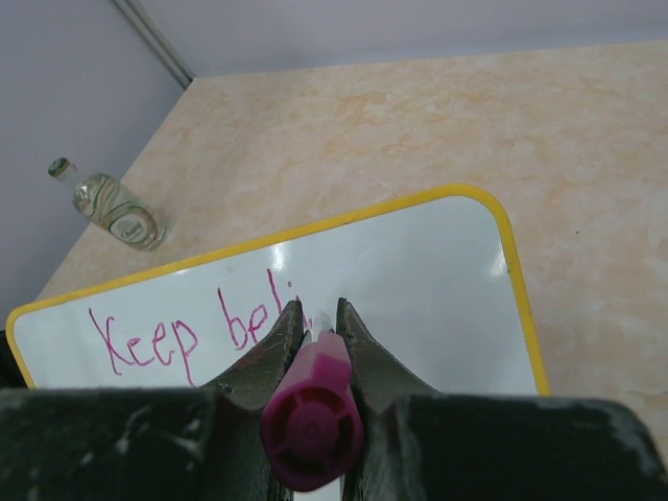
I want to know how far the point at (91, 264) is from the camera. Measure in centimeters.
65.7 cm

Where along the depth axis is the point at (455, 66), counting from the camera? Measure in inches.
21.7 in

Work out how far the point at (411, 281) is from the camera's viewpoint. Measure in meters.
0.207 m

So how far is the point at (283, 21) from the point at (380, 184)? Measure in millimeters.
356 mm

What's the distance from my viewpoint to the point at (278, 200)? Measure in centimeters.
55.5 cm

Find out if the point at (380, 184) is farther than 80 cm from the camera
No

